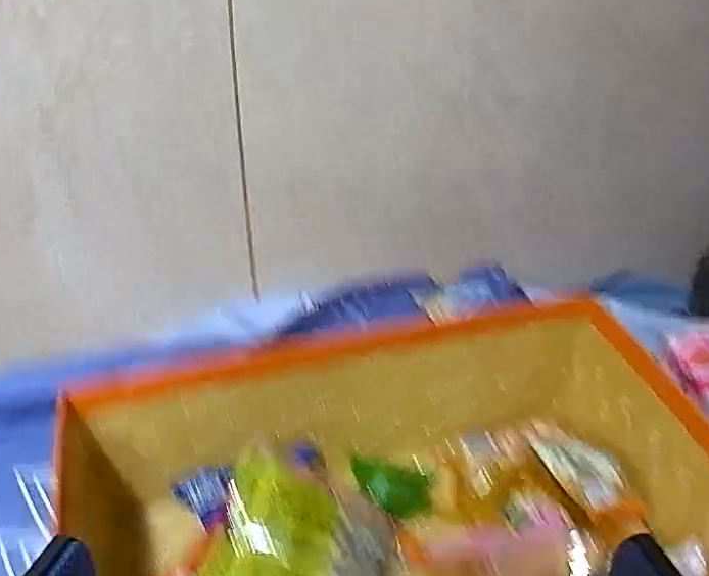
From where this photo was taken, how far away is the surface at (120, 238)? No need to be exact.
~0.46 m.
Which of the surface at (384, 360) and the surface at (693, 466) is at the front, depth-wise?
The surface at (693, 466).
When you look at this photo, can you tell me which of the two, the surface at (282, 361) or the surface at (594, 436), is positioned farther away from the camera that took it?
The surface at (594, 436).
Checking: how far is the surface at (577, 430) from my camera right now? No need to be exact.
~0.43 m.
Tell me how far into the scene the surface at (364, 427) sits, measured from the camera. No need to be exact.
~0.40 m.
